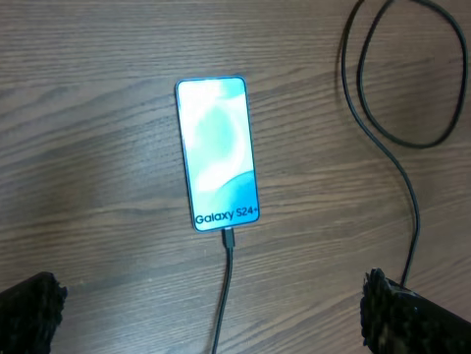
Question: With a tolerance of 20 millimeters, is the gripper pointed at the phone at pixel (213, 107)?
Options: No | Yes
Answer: Yes

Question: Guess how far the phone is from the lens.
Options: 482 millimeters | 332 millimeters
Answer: 332 millimeters

